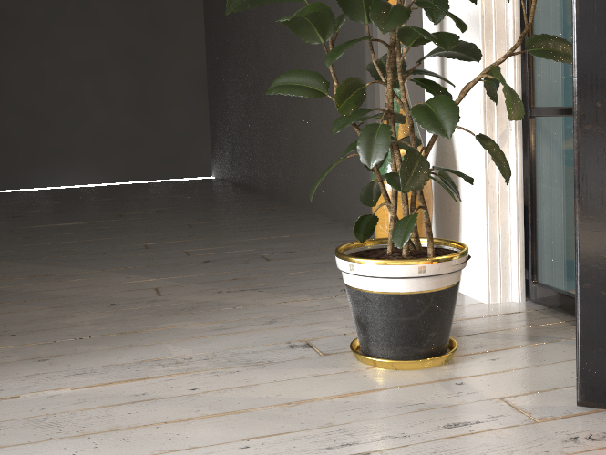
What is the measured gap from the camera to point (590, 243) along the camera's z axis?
1.72 metres

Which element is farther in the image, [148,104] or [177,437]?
[148,104]

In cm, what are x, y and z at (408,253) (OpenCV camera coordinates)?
(28, 7, 214)

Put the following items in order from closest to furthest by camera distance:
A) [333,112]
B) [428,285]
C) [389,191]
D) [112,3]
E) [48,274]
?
[428,285] → [389,191] → [48,274] → [333,112] → [112,3]

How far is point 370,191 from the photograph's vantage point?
2356 millimetres

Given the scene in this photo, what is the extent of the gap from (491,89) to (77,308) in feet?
5.44

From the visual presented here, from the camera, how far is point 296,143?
217 inches

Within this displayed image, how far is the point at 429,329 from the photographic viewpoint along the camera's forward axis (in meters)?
2.09

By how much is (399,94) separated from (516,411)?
1.28 m

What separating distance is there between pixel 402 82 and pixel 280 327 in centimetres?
90

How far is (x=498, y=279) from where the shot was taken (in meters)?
2.74

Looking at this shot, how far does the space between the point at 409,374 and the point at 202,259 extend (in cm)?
187

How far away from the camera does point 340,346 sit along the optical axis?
2327mm

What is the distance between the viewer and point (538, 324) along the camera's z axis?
247cm

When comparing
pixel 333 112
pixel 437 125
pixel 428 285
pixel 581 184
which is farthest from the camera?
pixel 333 112

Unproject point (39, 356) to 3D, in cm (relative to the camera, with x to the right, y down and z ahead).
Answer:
(-76, 37, 235)

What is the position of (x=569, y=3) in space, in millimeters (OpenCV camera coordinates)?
(801, -675, 2398)

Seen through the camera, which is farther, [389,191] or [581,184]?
[389,191]

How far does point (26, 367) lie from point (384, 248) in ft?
3.45

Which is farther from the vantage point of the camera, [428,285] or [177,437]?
[428,285]

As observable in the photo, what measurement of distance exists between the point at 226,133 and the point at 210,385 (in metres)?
5.76

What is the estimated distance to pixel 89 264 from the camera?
3.75 metres

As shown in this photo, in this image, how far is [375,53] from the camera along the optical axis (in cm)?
417
